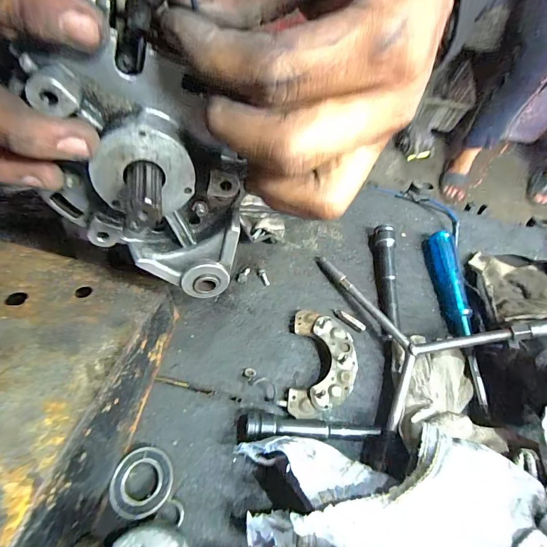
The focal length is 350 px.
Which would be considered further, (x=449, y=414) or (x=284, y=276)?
(x=284, y=276)

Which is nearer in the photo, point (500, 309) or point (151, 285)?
point (151, 285)

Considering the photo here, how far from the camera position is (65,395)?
0.202 metres

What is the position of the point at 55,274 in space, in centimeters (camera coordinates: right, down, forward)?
(-16.4, 0.1, 26.4)

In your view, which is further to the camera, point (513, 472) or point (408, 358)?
point (408, 358)

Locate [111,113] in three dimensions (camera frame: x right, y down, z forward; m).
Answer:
(-0.069, -0.068, 0.149)

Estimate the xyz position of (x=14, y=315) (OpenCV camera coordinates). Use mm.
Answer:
(-173, 28, 236)

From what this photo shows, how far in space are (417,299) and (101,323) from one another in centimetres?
30.2

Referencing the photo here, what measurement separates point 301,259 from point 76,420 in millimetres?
260

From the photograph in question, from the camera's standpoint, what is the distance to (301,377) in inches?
12.55

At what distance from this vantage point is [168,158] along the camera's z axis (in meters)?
0.155

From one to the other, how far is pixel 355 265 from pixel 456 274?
0.105 metres

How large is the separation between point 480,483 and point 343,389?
4.30 inches

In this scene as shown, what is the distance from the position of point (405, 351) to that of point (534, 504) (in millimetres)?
129

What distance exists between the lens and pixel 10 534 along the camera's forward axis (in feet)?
0.523

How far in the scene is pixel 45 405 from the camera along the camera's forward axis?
19.6 cm

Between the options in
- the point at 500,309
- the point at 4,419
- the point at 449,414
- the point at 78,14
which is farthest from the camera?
the point at 500,309

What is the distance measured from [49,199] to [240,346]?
0.675ft

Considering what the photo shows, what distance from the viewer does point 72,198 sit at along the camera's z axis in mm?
174

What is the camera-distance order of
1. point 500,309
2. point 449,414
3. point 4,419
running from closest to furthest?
1. point 4,419
2. point 449,414
3. point 500,309

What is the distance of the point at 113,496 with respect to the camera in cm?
25.6

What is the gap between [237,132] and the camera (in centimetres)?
13.2

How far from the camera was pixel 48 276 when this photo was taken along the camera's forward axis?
0.261 metres
